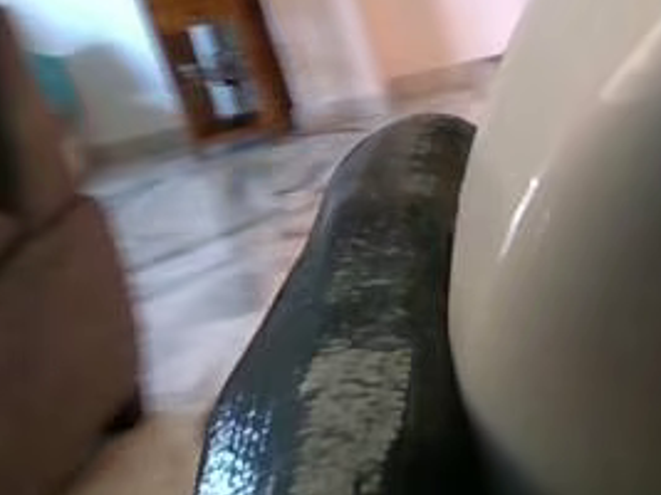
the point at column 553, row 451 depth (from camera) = 5.9 cm
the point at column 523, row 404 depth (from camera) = 5.9 cm
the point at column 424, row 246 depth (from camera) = 7.1 cm
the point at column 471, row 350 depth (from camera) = 6.1 cm
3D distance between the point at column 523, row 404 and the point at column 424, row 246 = 1.6 cm
